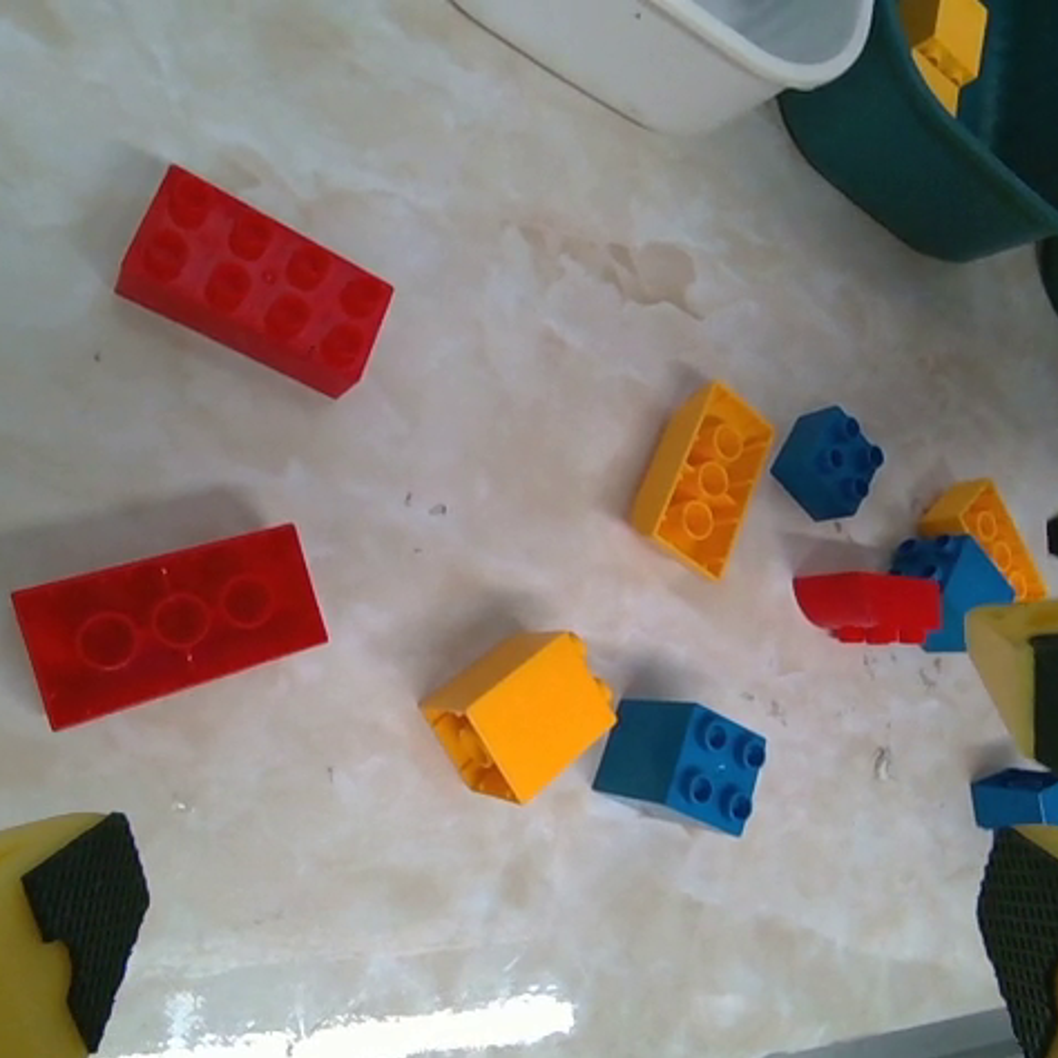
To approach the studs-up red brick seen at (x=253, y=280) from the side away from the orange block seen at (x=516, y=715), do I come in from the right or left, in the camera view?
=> left
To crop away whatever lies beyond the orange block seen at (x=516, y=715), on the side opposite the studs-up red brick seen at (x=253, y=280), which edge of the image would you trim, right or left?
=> right
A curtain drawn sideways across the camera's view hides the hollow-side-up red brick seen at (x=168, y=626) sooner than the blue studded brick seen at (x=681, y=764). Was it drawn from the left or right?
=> left
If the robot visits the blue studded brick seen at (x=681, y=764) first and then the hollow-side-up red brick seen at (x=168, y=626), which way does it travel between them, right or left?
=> left
